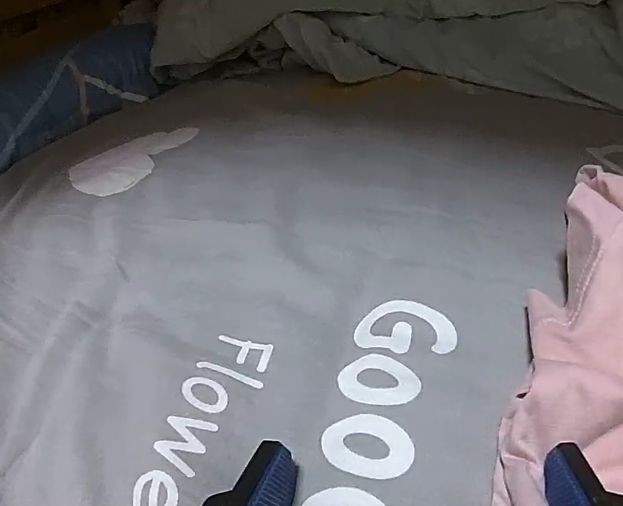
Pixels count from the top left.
Prompt: Who's farther from the camera here, the surface at column 78, row 61 or the surface at column 551, row 132?
Response: The surface at column 78, row 61

Prompt: The surface at column 546, row 205 — depth in centimeters?
Response: 22.9cm

Prompt: Which is the far one, the surface at column 341, row 401 or the surface at column 186, row 269?
Response: The surface at column 186, row 269

Prompt: What's the depth of the surface at column 551, row 218 in this frame in centimeters?
Response: 21.7cm

Prompt: Camera distance of the surface at column 445, row 209 in centimeters?
Response: 22.8cm

